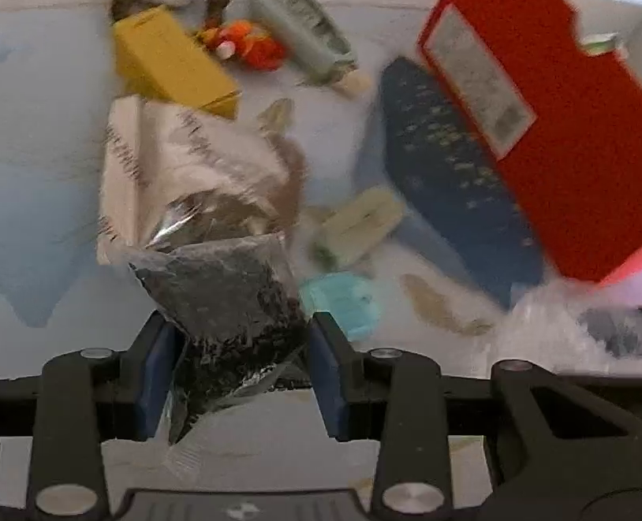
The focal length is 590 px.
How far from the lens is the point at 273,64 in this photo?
316 millimetres

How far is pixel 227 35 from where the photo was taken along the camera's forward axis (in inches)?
11.84

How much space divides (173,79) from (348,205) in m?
0.100

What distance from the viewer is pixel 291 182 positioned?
260 millimetres

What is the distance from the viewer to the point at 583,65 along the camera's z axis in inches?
10.88

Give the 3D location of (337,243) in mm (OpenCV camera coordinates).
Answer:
(7, -7, 261)

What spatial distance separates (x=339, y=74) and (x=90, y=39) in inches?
5.67

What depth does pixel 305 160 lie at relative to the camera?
0.964 feet

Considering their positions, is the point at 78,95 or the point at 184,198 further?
the point at 78,95

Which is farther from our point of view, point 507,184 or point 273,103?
point 507,184

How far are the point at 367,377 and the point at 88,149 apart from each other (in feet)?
0.663

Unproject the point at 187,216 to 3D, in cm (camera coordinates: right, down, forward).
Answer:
(-4.9, -1.6, 21.4)

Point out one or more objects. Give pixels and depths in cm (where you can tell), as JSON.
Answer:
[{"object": "orange toy", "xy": [248, 42], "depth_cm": 30.8}, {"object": "pale green bar", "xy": [358, 224], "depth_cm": 26.9}, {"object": "yellow box", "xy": [169, 62], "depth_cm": 25.7}, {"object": "grey-green gadget", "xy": [303, 23], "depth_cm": 32.7}, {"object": "teal round case", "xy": [342, 303]}, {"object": "crumpled silver foil bag", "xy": [192, 173], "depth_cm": 22.1}]

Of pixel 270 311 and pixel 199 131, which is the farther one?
pixel 199 131

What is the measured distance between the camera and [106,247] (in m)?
0.207

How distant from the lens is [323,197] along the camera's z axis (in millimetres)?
290

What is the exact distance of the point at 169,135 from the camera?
22.9 cm

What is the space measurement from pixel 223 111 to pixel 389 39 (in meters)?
0.174
